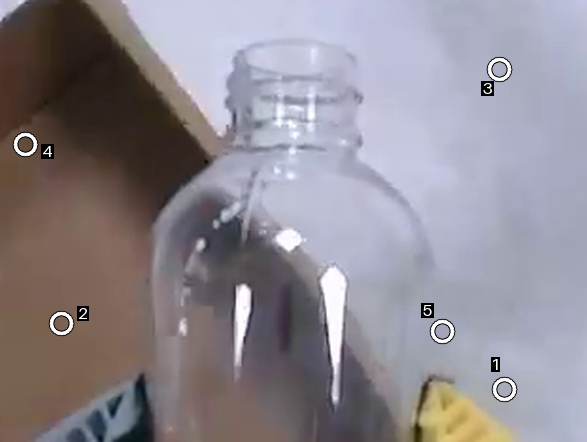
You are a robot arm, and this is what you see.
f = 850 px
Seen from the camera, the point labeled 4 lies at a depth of 10.3 inches.
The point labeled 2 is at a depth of 9.9 inches.
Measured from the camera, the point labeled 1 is 9.6 inches away.
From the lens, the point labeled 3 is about 10.1 inches away.
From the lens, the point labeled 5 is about 9.7 inches away.
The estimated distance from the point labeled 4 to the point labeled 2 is 2.2 inches.
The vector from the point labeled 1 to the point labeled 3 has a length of 3.7 inches.
